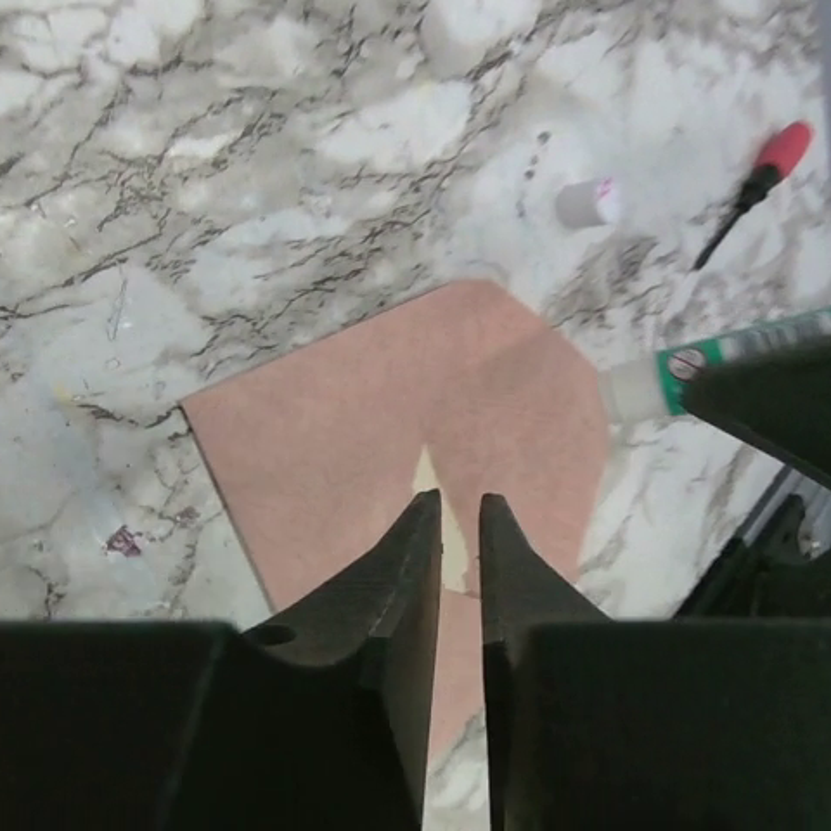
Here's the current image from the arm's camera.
Prompt: Of the small white cylinder at x=587, y=203 and the green-and-white glue stick, which lies nearer to the camera?
Response: the green-and-white glue stick

Prompt: Give your best guess for how wide the small white cylinder at x=587, y=203 is. In inches, please.
Response: around 0.7 inches

Prompt: In the real world, how long is the small white cylinder at x=587, y=203? In inches, please.
Response: around 1.1 inches

Prompt: Checking: how far is the red-handled screwdriver from my camera right now? In inches, please.
Response: around 17.6 inches

